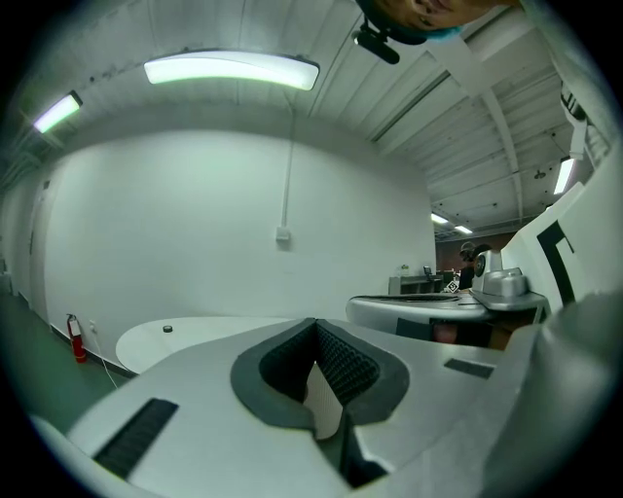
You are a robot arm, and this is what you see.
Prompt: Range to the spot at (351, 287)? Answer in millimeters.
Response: 1188 millimeters

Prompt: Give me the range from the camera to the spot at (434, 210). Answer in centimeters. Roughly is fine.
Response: 310 centimeters

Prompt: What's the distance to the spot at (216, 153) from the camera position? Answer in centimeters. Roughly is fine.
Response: 91 centimeters

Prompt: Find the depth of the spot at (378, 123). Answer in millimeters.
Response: 1207 millimeters

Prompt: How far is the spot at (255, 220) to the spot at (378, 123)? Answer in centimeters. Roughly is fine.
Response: 161 centimeters

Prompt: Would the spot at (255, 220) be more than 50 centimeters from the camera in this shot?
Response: Yep

